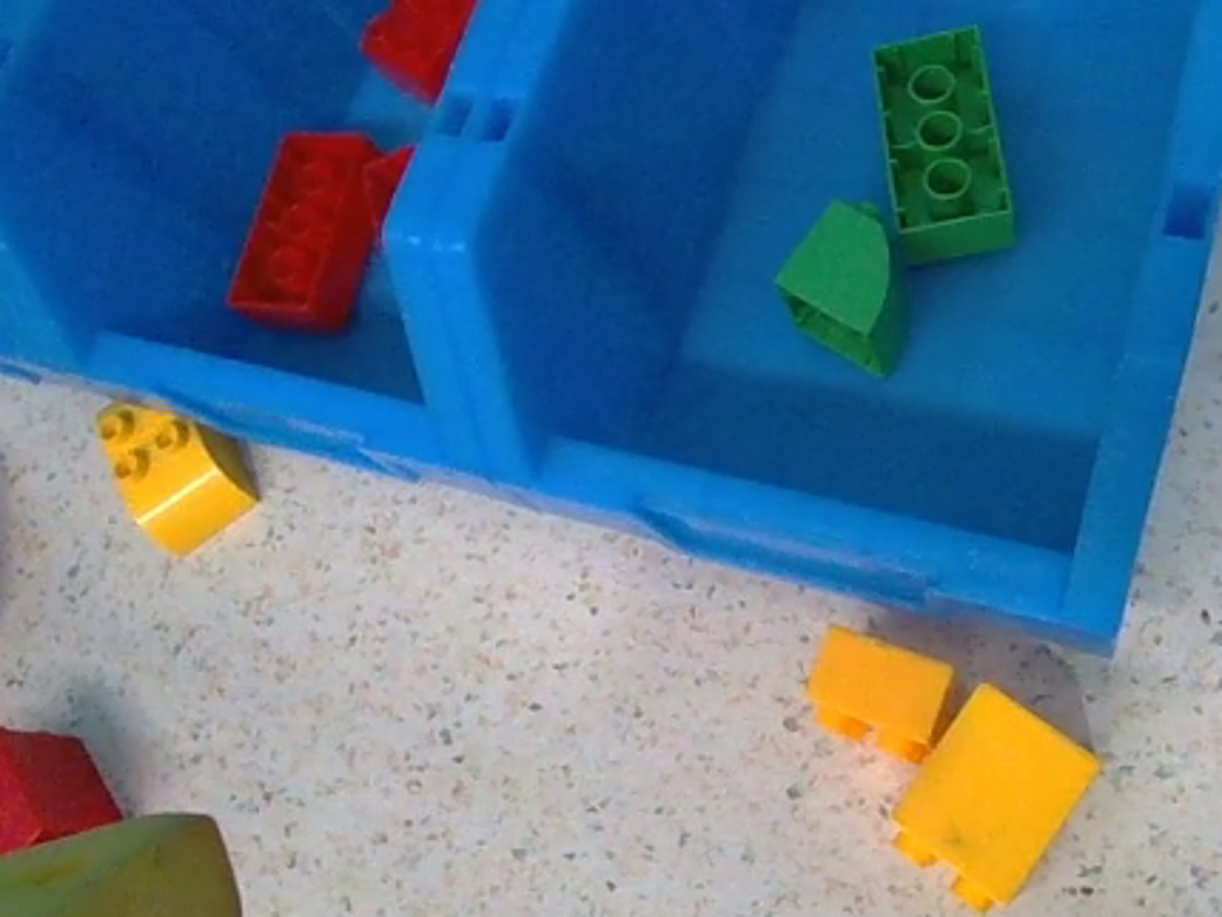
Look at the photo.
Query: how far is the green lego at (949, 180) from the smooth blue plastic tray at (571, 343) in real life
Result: I'd say 11.8 cm.
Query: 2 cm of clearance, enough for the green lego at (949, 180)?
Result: no
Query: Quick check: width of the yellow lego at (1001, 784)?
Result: Something like 3.1 cm.
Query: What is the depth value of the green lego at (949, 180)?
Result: 31.4 cm, roughly.
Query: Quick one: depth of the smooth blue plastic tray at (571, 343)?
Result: 27.4 cm from the camera.
